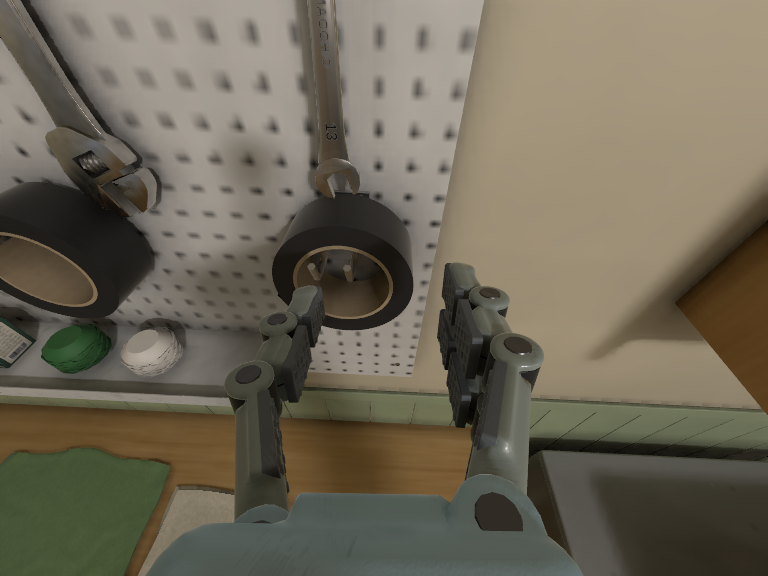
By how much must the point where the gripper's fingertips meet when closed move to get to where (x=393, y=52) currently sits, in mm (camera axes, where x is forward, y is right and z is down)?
(34, 7, -153)

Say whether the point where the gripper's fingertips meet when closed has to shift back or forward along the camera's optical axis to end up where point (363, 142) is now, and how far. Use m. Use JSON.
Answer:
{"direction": "forward", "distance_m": 0.073}

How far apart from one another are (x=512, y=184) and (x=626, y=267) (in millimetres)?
177

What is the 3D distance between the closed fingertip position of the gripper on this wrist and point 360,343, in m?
0.277

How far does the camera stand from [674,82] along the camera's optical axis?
203mm

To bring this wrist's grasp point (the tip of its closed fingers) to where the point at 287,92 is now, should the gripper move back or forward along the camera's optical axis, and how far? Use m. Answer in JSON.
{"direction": "forward", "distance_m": 0.052}

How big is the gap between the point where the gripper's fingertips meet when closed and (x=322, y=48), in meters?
0.135

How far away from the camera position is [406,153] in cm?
22.3

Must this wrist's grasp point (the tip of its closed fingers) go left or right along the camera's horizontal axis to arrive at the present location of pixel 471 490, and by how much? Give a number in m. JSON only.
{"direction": "right", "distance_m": 0.017}

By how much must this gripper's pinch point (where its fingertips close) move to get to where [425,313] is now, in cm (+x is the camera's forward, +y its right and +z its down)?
(24.9, 5.6, 2.3)

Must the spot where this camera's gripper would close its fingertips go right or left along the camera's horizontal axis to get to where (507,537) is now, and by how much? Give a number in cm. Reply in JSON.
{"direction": "right", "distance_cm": 2.0}

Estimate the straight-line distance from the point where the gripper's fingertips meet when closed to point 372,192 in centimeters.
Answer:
13.6

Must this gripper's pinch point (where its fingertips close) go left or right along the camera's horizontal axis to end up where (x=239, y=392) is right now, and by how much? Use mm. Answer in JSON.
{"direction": "left", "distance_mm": 43}

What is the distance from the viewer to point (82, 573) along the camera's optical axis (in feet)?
1.633

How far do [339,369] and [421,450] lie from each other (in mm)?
319

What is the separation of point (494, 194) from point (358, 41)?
159 millimetres

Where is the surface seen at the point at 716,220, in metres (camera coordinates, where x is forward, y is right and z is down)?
(0.277, 0.309, -0.063)

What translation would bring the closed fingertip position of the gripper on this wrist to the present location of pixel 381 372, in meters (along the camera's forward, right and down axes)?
(0.326, -0.003, 0.123)

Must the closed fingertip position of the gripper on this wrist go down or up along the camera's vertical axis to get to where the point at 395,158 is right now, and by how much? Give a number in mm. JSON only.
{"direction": "up", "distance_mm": 109}

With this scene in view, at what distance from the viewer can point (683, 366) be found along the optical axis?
1.519 ft
